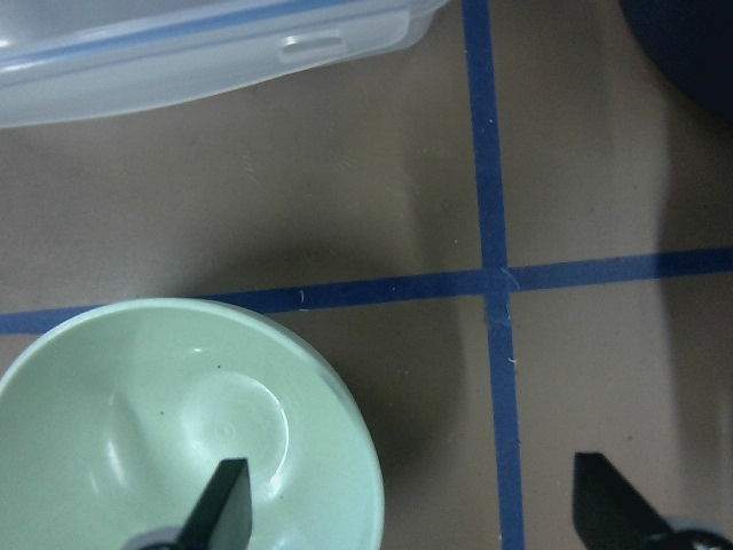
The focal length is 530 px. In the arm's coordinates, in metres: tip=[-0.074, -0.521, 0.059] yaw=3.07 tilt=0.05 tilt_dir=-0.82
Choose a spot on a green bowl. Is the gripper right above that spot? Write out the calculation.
Green bowl: at (126, 403)
Where the gripper would land: (403, 402)
Gap right in the picture ≈ -0.114 m
Gap up in the picture ≈ 0.004 m
Picture right, in the arm's axes = (cos(yaw), sin(yaw)) = (cos(3.07), sin(3.07)) = (-0.997, 0.072)
Picture up, in the arm's axes = (-sin(yaw), cos(yaw)) = (-0.072, -0.997)
Move = gap right * picture right + gap up * picture up = -0.114 * (-0.997, 0.072) + 0.004 * (-0.072, -0.997) = (0.113, -0.012) m
Target = tip + move = (-0.074, -0.521) + (0.113, -0.012) = (0.039, -0.533) m
Distance to move = sqrt(0.113^2 + (-0.012)^2) = 0.114 m
Lined up (within 0.02 m)? 0.114 >= 0.02, so no
